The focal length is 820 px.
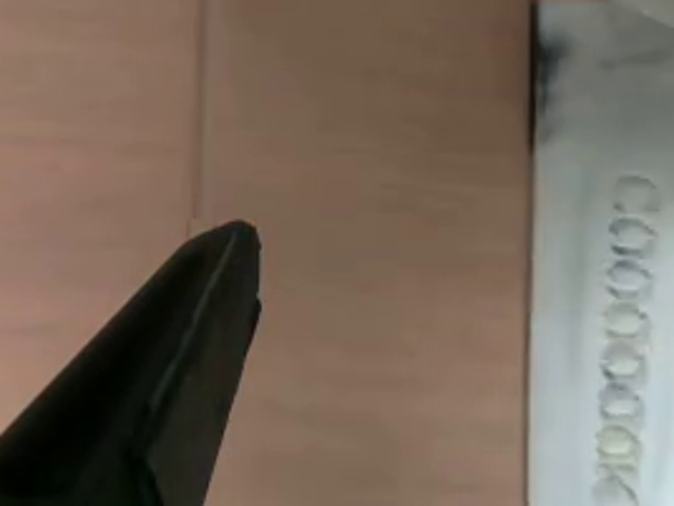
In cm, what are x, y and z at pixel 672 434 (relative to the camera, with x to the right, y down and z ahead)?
(7.7, 4.2, 17.5)

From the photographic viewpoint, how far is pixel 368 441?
20.3cm

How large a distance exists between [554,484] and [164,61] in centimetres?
13.7

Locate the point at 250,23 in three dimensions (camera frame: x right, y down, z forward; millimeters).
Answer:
(-19, -54, 202)

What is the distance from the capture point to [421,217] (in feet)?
0.645

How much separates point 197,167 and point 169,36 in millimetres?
32

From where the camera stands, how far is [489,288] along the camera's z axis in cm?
19.4

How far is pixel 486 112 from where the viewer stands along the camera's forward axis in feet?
0.627

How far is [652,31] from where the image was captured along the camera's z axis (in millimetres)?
168

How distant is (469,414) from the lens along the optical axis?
0.647 feet

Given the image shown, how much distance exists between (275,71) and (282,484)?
0.333ft

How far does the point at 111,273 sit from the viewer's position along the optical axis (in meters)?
0.214

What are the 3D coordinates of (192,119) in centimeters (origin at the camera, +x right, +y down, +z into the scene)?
(-3.3, -3.2, 20.7)

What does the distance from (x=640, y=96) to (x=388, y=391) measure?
92 mm

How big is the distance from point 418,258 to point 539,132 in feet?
0.139

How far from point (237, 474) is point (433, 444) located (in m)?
0.050

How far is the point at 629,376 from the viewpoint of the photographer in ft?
0.575

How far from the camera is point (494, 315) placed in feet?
0.637
